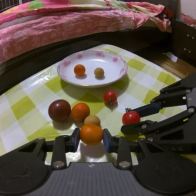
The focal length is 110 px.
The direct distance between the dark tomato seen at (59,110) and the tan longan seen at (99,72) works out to 14.4 cm.
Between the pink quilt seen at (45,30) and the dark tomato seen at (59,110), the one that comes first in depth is the dark tomato.
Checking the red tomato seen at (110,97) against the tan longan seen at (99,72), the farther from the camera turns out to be the tan longan.
